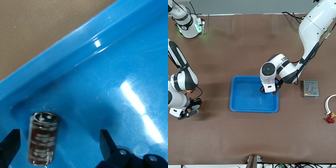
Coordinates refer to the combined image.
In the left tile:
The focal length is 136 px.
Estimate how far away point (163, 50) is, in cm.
12.6
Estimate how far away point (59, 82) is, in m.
0.14
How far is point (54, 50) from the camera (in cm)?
10.8
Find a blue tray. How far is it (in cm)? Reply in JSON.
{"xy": [120, 59], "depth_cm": 13.2}
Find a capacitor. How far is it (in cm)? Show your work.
Position in the image: (43, 138)
Opposite edges: (28, 137), (56, 140)
Size in pixels = √((56 − 28)² + (140 − 137)²) = 28 px
Real size ≈ 2.7 cm
Distance = focal length × real size / size in pixels = 136 × 2.7 / 28 = 13.1 cm
